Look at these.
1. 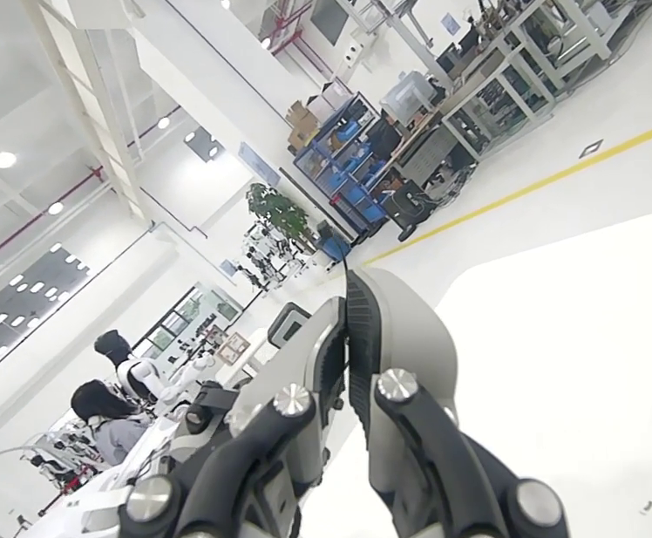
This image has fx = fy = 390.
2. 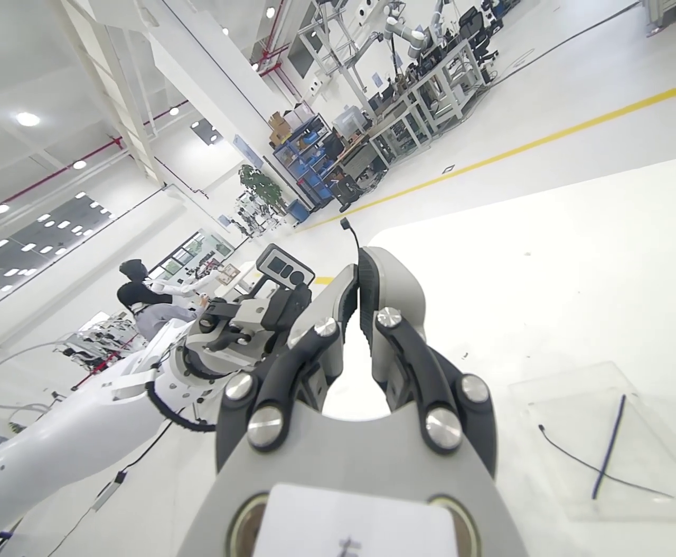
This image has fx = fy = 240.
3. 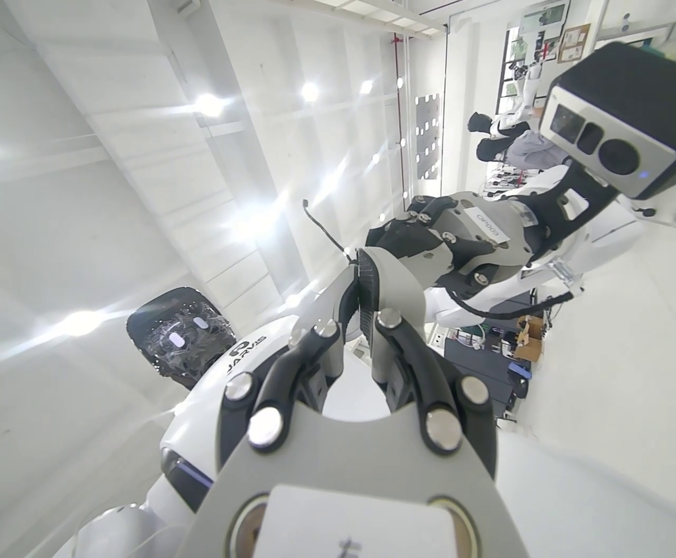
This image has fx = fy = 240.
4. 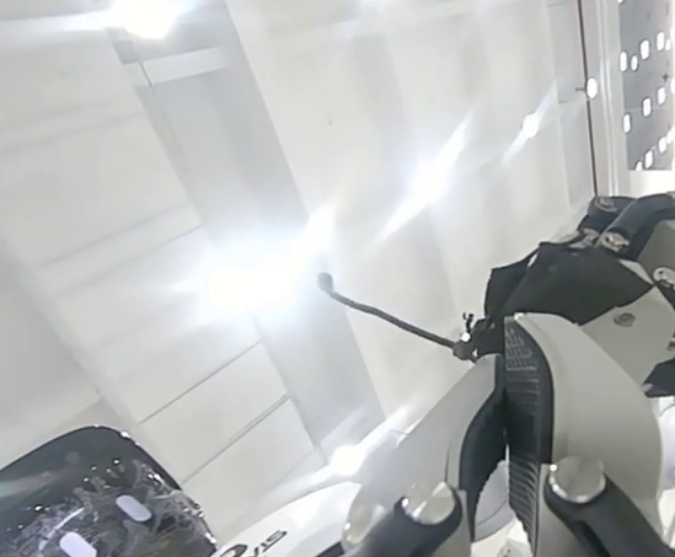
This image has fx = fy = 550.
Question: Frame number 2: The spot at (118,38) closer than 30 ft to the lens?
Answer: Yes.

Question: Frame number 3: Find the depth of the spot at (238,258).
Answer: That's 14.7 ft.

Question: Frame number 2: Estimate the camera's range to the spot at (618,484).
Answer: That's 0.6 ft.

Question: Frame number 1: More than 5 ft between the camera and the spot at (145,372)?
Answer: Yes.

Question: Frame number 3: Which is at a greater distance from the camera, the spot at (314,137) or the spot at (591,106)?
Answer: The spot at (314,137).

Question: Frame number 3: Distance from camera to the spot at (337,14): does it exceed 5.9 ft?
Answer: Yes.

